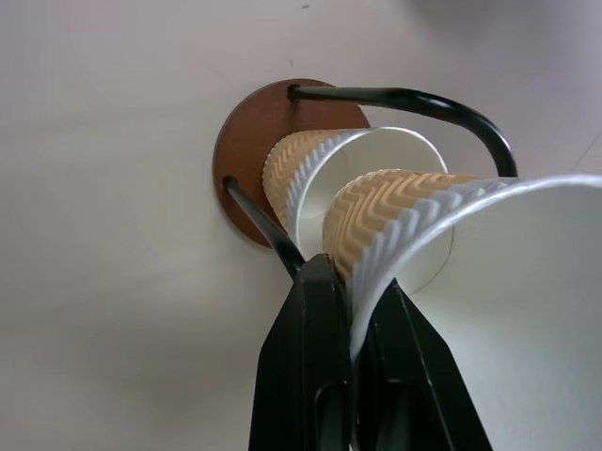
Quick one: depth of the surface at (186, 101)?
A) 445 mm
B) 215 mm
Answer: B)
the depth at the surface at (217, 45)?
A) 418 mm
B) 822 mm
C) 212 mm
Answer: C)
Say the depth of the surface at (310, 83).
A) 343 mm
B) 239 mm
Answer: B)
Estimate the distance between the camera and the surface at (345, 328).
A) 30 mm
B) 65 mm
Answer: B)
